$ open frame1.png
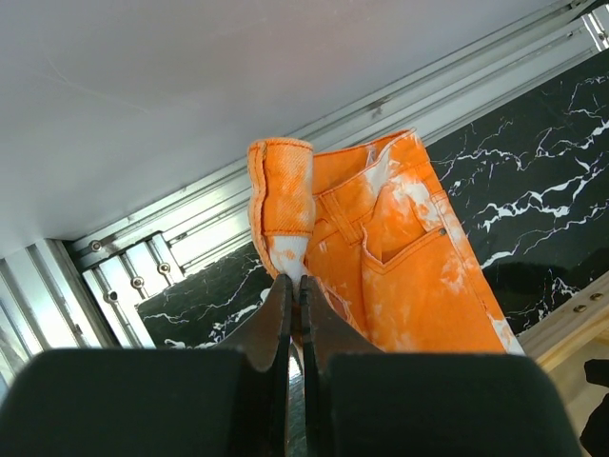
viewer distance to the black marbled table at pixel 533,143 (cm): 42.7
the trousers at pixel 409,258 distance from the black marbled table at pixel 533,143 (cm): 21.9
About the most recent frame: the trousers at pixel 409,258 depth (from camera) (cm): 35.9
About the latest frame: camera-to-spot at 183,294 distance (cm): 36.8
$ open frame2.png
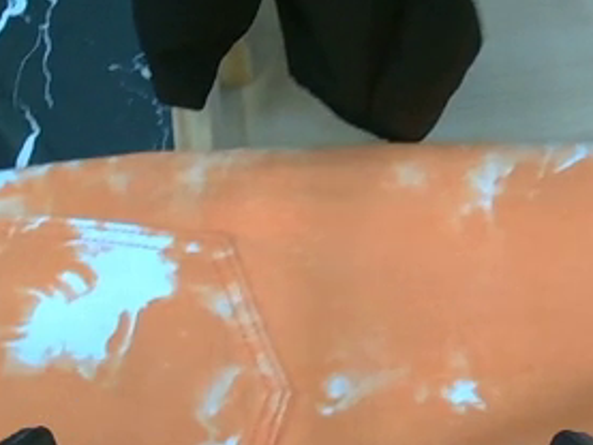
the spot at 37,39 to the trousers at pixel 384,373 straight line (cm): 26.2
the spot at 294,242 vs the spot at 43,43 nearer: spot at 294,242
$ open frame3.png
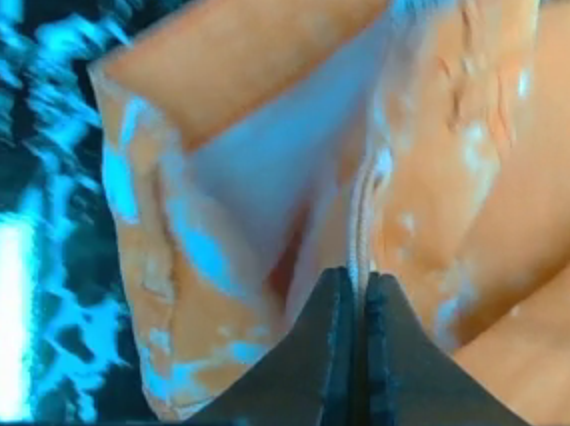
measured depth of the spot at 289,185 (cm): 25.7
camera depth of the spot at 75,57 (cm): 31.6
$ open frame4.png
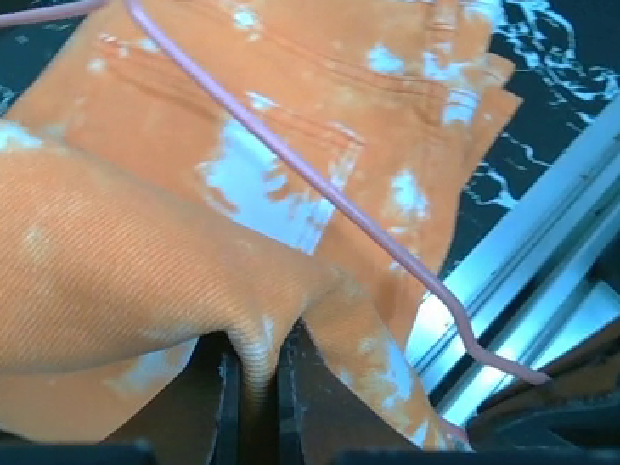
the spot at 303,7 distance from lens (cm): 36.9
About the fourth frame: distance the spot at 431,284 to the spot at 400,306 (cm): 1.9
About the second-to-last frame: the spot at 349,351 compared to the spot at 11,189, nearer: spot at 349,351
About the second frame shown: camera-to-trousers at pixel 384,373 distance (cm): 32.2
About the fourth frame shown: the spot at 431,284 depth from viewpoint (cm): 33.1
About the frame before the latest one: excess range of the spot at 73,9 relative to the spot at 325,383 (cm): 22.4
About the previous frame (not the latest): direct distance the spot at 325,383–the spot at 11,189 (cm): 24.5
